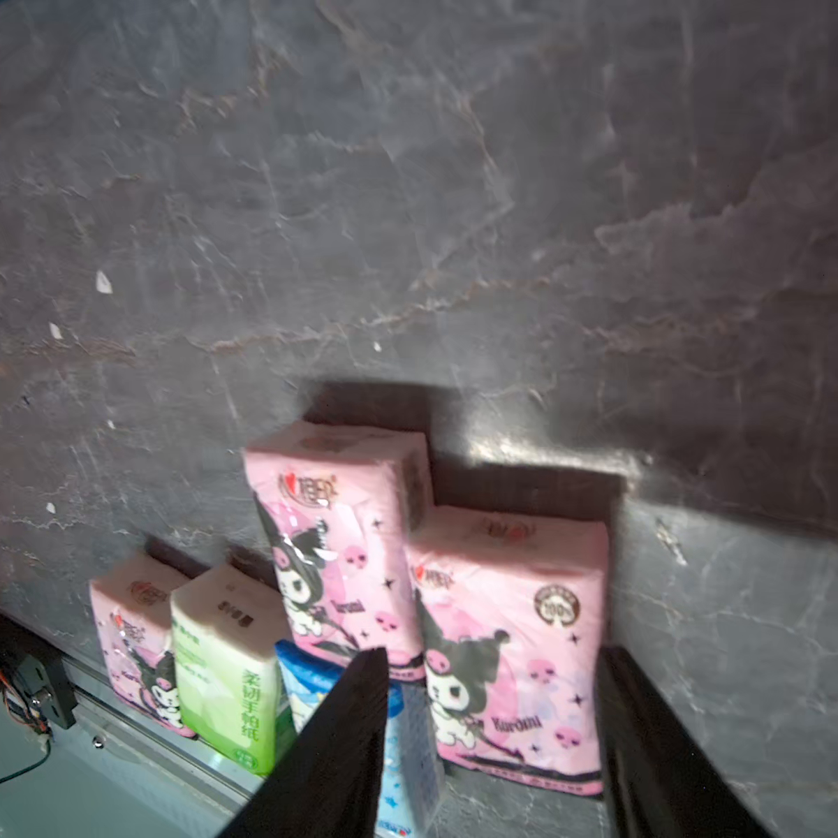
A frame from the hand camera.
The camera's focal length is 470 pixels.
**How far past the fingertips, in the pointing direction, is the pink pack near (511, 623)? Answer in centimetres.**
Around 2.2 centimetres to go.

